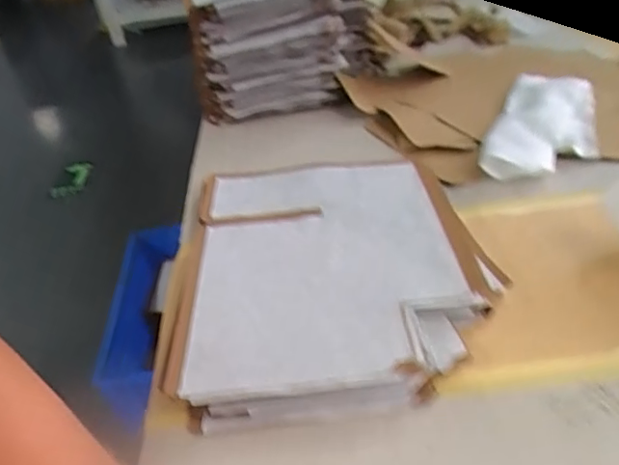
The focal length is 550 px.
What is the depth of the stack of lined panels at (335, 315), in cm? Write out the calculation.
Opposite edges: (181, 283), (510, 283)
Actual size: about 23.7 cm
Size in pixels = 510 - 181 = 329 px
Distance = focal length * actual size / size in pixels = 550 * 23.7 / 329 = 39.6 cm
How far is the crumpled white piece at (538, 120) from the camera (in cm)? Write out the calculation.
Opposite edges: (479, 151), (599, 151)
Actual size: about 11.8 cm
Size in pixels = 599 - 479 = 120 px
Distance = focal length * actual size / size in pixels = 550 * 11.8 / 120 = 54.1 cm
